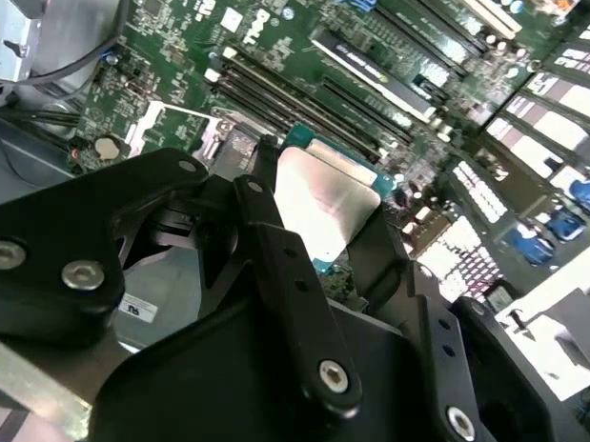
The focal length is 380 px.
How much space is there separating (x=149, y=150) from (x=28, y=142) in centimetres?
11.3

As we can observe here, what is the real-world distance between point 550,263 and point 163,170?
0.212 meters

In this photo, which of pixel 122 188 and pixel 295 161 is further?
pixel 295 161

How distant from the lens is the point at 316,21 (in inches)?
10.70

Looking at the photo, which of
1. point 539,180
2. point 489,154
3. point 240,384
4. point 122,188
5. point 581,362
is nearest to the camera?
point 240,384

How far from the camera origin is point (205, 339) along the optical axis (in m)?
0.067

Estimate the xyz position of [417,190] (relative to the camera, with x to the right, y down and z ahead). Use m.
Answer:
(0.110, -0.028, 0.339)

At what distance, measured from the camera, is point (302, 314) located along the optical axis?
7.1cm

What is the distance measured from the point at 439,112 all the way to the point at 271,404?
29.0 centimetres

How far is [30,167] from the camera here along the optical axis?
316 millimetres

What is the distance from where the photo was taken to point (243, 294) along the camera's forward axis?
90mm

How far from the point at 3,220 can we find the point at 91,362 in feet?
0.096

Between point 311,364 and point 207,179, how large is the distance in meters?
0.067

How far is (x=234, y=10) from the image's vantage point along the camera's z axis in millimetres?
270

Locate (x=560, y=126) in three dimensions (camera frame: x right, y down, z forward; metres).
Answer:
(0.169, -0.060, 0.238)

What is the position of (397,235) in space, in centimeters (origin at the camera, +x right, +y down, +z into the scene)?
(3.8, 0.5, 13.9)

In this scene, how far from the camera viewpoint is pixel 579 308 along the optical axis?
338mm

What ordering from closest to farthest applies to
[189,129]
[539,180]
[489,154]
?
[539,180] → [489,154] → [189,129]

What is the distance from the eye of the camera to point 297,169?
13.9 cm

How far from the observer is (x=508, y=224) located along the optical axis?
23.3cm

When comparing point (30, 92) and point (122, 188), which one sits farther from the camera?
point (30, 92)

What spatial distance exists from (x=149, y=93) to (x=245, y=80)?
0.080m
